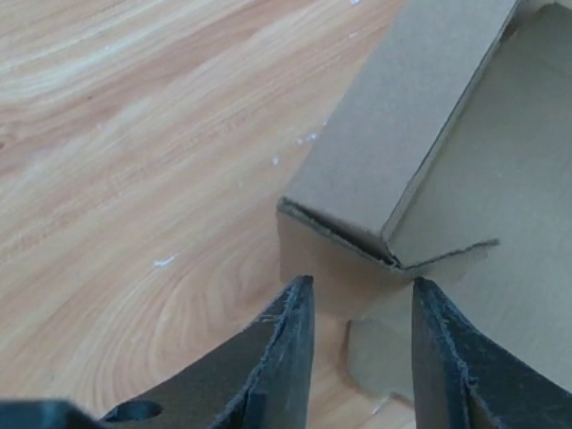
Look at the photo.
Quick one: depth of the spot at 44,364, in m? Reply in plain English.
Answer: Relative to the camera, the spot at 44,364 sits at a depth of 0.209 m.
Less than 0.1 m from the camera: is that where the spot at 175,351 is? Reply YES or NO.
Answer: NO
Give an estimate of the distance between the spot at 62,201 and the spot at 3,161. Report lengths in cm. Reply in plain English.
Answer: The spot at 62,201 and the spot at 3,161 sit about 2.7 cm from each other.
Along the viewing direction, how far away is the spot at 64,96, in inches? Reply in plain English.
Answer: Seen from the camera, the spot at 64,96 lies at a depth of 9.5 in.
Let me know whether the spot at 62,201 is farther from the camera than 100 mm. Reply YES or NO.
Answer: YES
